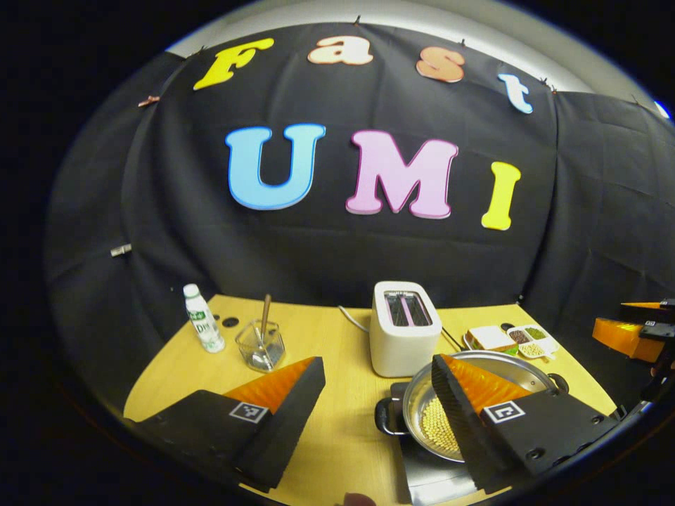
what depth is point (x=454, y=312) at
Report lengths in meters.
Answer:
The camera is 0.664 m from point (x=454, y=312).
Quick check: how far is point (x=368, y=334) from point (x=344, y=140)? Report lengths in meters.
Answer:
Roughly 0.663 m in a straight line.
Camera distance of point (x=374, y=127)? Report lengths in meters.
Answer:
0.605 m, roughly.
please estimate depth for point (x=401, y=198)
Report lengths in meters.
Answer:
It's about 0.674 m away.
